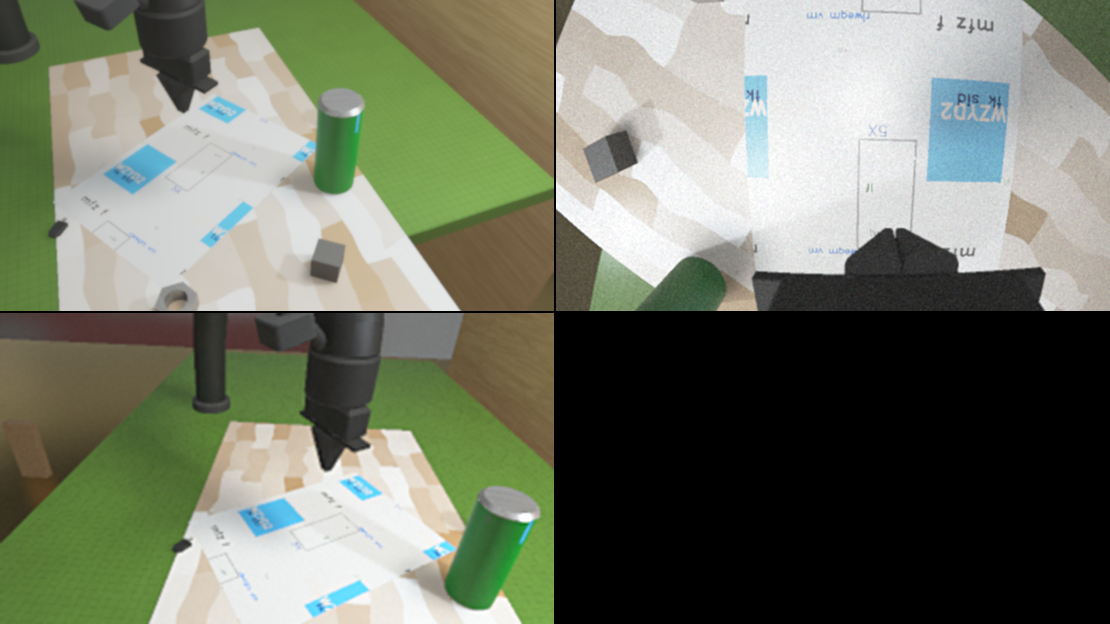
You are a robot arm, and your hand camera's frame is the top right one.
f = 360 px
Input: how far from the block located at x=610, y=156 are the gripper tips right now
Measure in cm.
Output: 22.8 centimeters
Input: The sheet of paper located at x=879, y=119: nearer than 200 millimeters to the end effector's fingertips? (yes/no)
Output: Yes
